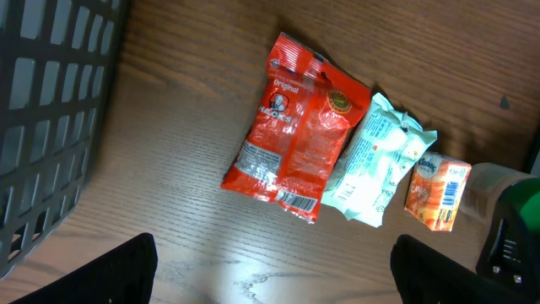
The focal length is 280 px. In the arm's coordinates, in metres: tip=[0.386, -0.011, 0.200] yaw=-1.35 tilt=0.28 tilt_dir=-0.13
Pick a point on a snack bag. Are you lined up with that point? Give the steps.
Snack bag: at (314, 105)
Spot straight below the gripper: (252, 152)
Gap right in the picture ≈ 0.057 m
Gap up in the picture ≈ 0.046 m
Picture right, in the arm's axes = (cos(yaw), sin(yaw)) = (cos(-1.35), sin(-1.35)) = (0.219, -0.976)
Picture up, in the arm's axes = (-sin(yaw), cos(yaw)) = (0.976, 0.219)
Move = gap right × picture right + gap up × picture up = 0.057 × (0.219, -0.976) + 0.046 × (0.976, 0.219) = (0.057, -0.046) m
Goal = tip + move = (0.386, -0.011) + (0.057, -0.046) = (0.443, -0.057) m
Distance to move = √(0.057² + (-0.046)²) = 0.073 m
Lined up (within 0.02 m)? 0.073 ≥ 0.02, so no
